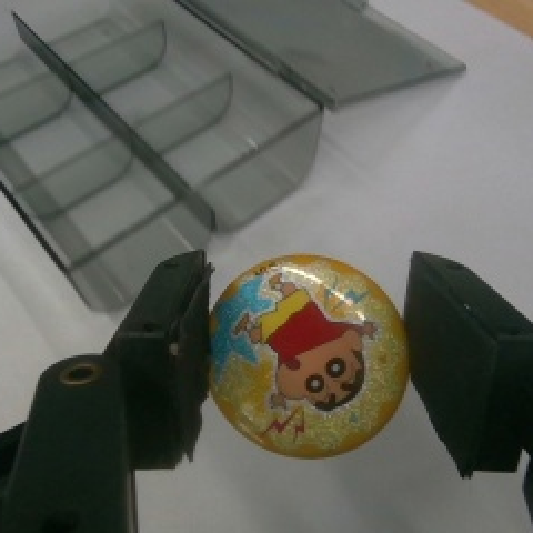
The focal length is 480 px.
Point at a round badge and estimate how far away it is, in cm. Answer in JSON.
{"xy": [307, 327], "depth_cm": 8.8}
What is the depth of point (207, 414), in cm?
18.1
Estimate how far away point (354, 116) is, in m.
0.264
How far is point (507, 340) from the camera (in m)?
0.066
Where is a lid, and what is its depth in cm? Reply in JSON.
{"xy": [336, 49], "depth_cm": 29.3}
